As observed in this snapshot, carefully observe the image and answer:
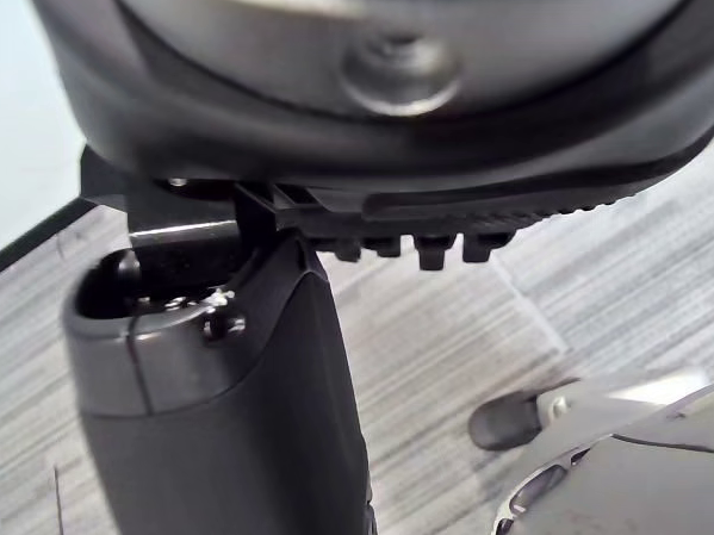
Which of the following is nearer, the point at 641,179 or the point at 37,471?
the point at 641,179

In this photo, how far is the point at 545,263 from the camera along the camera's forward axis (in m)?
0.57

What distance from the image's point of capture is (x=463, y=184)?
61 millimetres

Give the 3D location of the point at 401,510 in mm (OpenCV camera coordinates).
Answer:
(72, 397, 578)

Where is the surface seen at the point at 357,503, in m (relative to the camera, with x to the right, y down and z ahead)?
(0.000, 0.056, 0.084)

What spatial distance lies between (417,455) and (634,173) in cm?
61.6

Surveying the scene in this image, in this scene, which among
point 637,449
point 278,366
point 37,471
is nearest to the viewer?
point 278,366

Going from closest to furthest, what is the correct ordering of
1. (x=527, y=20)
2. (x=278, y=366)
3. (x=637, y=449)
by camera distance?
1. (x=527, y=20)
2. (x=278, y=366)
3. (x=637, y=449)

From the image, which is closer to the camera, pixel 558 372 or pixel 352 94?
pixel 352 94

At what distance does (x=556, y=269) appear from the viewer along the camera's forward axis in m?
0.57

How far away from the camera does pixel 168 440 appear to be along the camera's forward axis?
5.4 centimetres

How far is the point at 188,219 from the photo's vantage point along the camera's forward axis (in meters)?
0.06

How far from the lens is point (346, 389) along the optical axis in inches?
3.46

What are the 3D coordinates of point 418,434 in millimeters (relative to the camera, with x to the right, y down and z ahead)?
(103, 276, 587)

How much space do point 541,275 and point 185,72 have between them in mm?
614

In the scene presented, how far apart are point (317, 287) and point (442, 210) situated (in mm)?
32

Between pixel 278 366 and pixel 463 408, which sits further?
pixel 463 408

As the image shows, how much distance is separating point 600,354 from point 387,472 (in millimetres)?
385

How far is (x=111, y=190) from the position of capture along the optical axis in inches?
2.50

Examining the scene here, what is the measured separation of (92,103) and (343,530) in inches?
3.58

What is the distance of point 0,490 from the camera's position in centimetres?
83.1

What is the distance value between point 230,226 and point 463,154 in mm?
38

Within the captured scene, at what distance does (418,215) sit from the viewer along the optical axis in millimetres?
78
